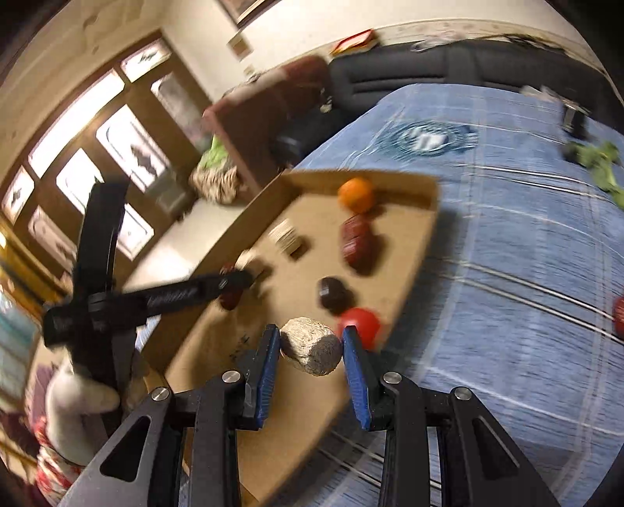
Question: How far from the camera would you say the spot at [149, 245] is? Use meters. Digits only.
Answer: 2.713

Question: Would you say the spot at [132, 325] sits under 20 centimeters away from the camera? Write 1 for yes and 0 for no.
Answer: 1

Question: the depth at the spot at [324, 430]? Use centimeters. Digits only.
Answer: 10.3

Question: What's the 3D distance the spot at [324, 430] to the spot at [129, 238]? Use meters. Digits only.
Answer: 3.397

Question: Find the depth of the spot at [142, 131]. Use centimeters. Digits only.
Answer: 208.5

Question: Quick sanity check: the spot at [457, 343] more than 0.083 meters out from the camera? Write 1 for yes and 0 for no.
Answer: 1

